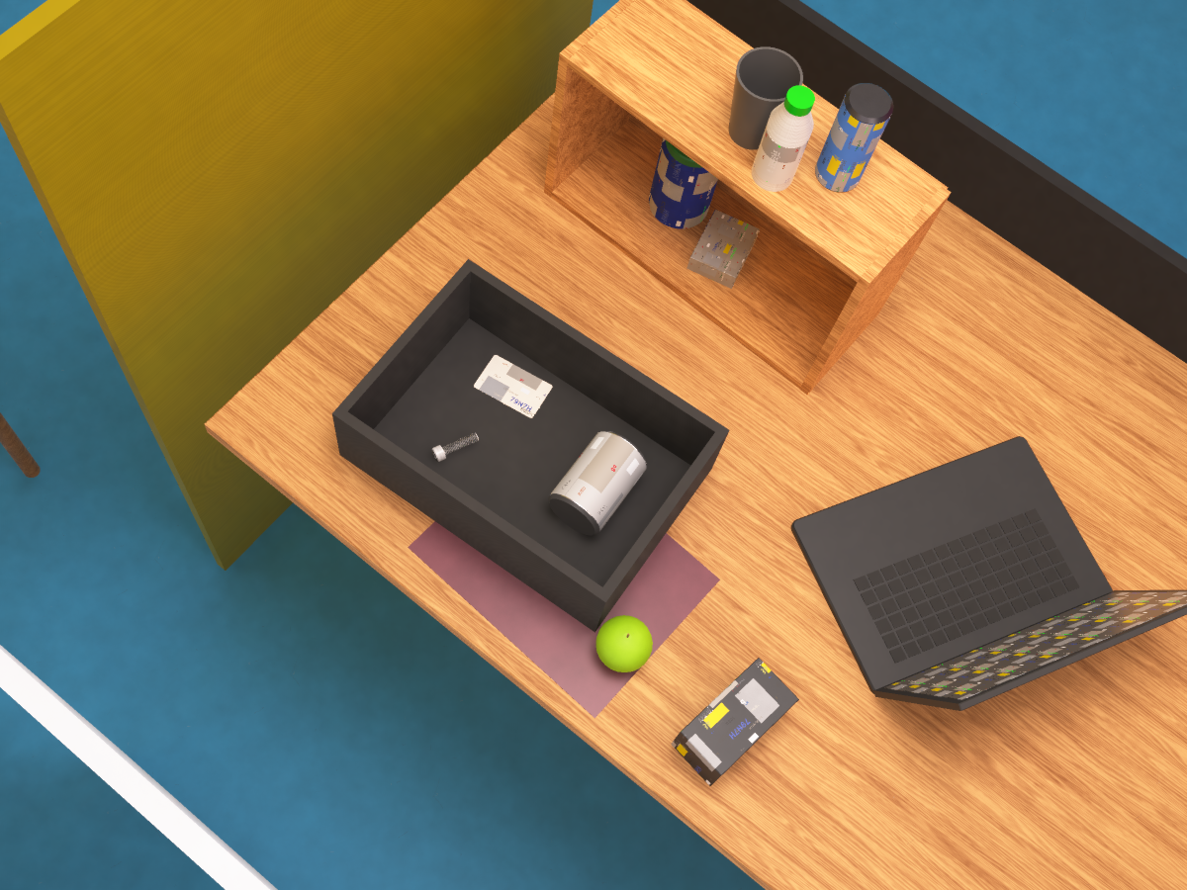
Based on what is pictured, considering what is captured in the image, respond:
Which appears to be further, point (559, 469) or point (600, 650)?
point (559, 469)

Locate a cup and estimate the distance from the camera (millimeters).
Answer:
[764,81], 1512 millimeters

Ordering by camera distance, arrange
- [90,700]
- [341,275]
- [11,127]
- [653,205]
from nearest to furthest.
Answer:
[11,127] < [653,205] < [341,275] < [90,700]

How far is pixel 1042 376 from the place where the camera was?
178.6cm

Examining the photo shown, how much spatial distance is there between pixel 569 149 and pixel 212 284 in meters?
0.49

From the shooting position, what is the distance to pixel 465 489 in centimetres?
163.7

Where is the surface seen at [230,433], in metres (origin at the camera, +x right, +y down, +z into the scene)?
(-0.443, -0.014, 1.640)

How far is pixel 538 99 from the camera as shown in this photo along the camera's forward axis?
2.18 meters

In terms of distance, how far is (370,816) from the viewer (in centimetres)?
221.8

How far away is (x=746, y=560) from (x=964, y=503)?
0.956 feet

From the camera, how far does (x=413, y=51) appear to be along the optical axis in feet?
5.69

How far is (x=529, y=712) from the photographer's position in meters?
2.31

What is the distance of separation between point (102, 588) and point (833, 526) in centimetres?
133.7

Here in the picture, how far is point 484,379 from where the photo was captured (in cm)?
169.8

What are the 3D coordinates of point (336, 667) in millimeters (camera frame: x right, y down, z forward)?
(-442, 384, 2311)

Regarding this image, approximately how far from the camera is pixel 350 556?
2394 mm

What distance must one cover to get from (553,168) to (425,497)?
0.49 m

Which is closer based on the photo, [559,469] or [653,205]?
[559,469]
